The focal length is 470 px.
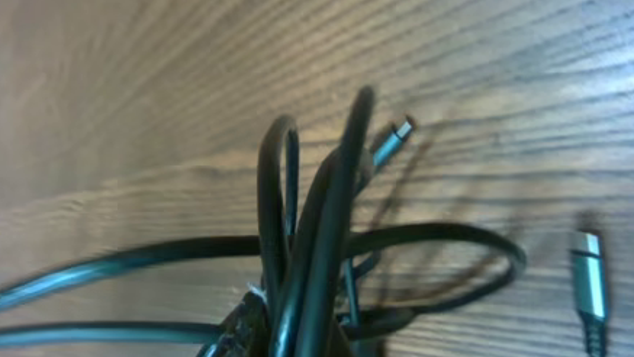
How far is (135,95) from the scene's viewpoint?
1.114 feet

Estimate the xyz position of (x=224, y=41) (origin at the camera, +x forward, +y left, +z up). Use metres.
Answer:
(0.272, 0.055, 0.081)

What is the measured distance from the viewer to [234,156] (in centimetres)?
27.8

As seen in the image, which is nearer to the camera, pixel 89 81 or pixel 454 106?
pixel 454 106

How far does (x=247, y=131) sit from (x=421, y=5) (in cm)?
12.1

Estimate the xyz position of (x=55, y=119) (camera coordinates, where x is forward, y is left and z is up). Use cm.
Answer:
(43.4, 24.8, 5.6)

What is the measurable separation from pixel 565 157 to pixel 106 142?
331 mm

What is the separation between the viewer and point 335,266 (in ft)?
0.262

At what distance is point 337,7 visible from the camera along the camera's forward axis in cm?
21.9

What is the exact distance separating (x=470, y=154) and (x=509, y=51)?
0.042 meters

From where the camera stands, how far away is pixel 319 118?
0.234 meters

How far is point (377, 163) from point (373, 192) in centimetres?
1.5

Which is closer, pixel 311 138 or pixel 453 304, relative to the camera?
pixel 453 304

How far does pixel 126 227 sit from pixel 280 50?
208mm

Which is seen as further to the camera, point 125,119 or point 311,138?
point 125,119

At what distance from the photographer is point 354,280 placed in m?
0.228

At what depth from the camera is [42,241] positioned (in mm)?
484

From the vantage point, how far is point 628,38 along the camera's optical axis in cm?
15.1

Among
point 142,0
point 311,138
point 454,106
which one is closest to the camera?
point 454,106

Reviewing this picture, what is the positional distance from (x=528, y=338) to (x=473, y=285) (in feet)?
0.087

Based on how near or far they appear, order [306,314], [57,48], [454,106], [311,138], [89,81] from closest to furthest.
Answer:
[306,314], [454,106], [311,138], [89,81], [57,48]

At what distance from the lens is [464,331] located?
20.0 cm

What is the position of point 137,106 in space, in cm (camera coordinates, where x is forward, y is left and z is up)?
(34.0, 13.3, 5.3)
